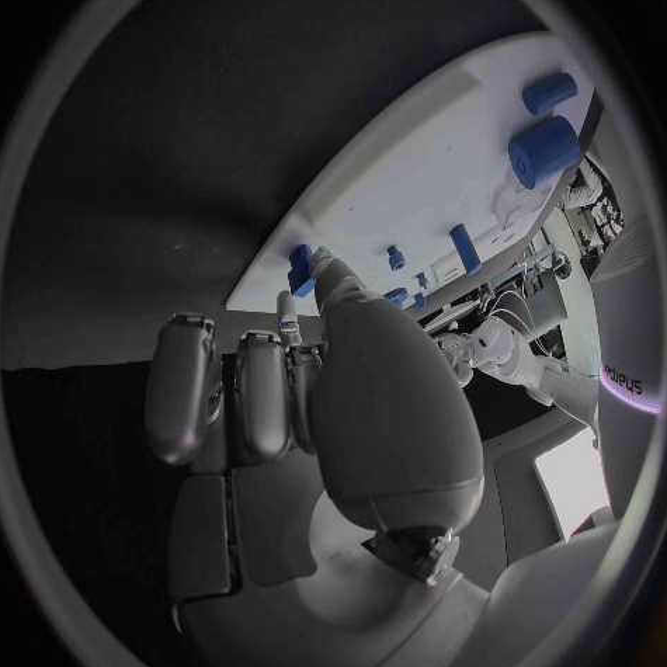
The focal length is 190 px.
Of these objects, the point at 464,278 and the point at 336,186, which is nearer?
the point at 336,186

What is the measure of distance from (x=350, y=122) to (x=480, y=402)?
3.144 metres

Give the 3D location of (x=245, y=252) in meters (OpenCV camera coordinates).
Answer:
(-0.063, -0.047, 0.121)

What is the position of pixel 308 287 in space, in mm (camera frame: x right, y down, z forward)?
(-17, -25, 126)

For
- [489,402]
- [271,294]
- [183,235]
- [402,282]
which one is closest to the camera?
[183,235]

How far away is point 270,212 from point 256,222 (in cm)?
1.0

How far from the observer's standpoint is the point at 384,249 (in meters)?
0.144

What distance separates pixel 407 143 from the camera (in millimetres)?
65

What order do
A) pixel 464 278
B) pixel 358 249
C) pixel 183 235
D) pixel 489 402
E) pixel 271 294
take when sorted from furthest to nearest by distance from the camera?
1. pixel 489 402
2. pixel 464 278
3. pixel 271 294
4. pixel 358 249
5. pixel 183 235

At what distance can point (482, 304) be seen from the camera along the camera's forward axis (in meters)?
1.300

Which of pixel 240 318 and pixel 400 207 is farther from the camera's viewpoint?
pixel 240 318

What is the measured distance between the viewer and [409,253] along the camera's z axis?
165 mm

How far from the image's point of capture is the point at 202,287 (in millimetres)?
130

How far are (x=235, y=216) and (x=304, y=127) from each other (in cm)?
5.6

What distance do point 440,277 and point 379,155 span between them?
26.9cm

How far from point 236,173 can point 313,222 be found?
0.151 ft

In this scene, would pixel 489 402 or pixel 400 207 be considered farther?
pixel 489 402

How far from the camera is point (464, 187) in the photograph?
0.324ft

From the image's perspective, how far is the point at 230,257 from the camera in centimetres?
11.9

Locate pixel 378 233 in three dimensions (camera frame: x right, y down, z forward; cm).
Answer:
(3.1, -5.5, 12.3)

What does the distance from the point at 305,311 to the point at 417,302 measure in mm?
242

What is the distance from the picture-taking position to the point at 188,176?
6.0cm

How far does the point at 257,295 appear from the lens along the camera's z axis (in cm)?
16.6
